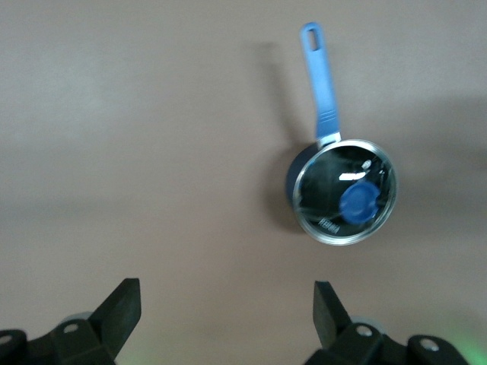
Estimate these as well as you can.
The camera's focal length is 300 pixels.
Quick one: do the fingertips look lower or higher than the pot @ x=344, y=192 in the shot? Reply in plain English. The fingertips are lower in the shot.
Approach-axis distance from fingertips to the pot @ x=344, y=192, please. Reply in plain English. About 265 mm, forward only.
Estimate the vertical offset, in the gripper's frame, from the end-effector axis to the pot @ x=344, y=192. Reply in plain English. Approximately 29 mm up.
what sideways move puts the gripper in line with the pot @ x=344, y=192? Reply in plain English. Estimate: 152 mm right.
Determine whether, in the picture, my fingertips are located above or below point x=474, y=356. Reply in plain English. In the picture, the fingertips are above point x=474, y=356.
